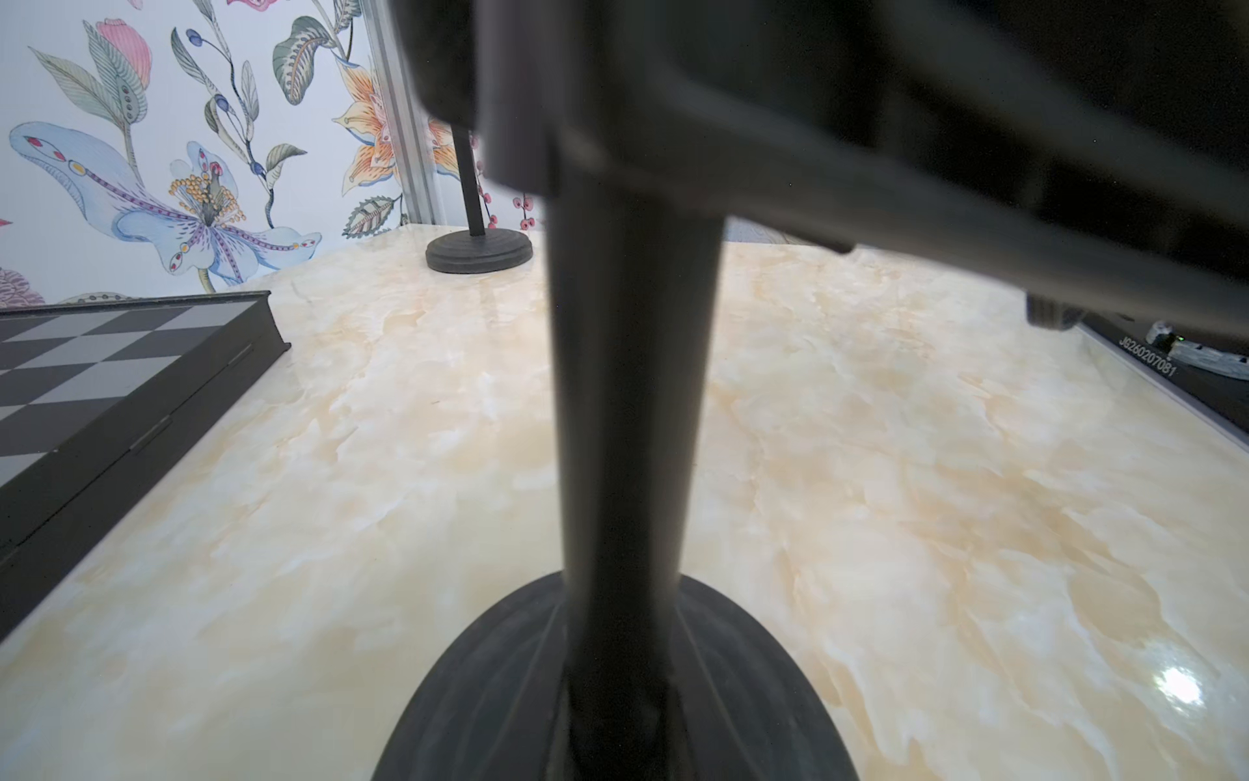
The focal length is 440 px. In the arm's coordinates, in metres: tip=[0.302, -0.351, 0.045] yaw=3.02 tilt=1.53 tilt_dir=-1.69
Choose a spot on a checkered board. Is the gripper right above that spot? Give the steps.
Checkered board: pixel (97, 353)
Where the gripper would land: (621, 739)
Offset right in the image ≈ -0.263 m
Offset up in the image ≈ 0.139 m
Image right, in the arm's axes = (cos(yaw), sin(yaw)) = (cos(3.02), sin(3.02)) = (-0.993, 0.121)
Image up, in the arm's axes = (-sin(yaw), cos(yaw)) = (-0.121, -0.993)
Move = offset right * image right + offset up * image up = -0.263 * (-0.993, 0.121) + 0.139 * (-0.121, -0.993) = (0.244, -0.170) m
New position = tip + move = (0.302, -0.351) + (0.244, -0.170) = (0.546, -0.521) m
Distance to move = sqrt(0.244^2 + (-0.170)^2) = 0.297 m
Lined up (within 0.02 m)? 0.297 >= 0.02, so no
